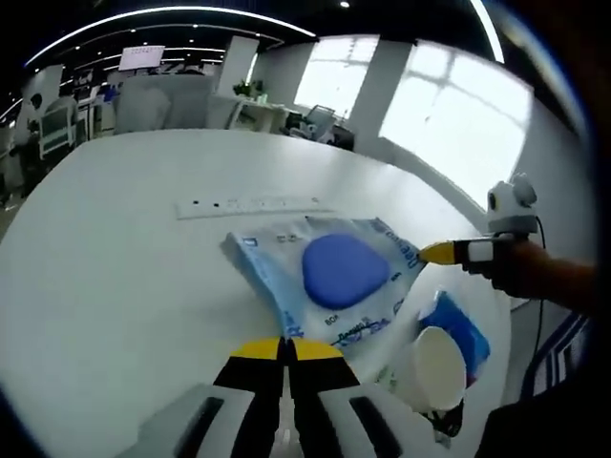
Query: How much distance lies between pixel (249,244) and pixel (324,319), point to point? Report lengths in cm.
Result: 7.9 cm
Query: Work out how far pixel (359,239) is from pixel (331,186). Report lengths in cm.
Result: 26.4 cm
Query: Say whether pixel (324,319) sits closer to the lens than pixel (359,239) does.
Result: Yes
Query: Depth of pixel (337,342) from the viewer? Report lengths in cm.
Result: 12.7 cm
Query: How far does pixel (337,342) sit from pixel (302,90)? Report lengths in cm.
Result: 453.6 cm
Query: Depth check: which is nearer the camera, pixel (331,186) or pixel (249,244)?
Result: Pixel (249,244)
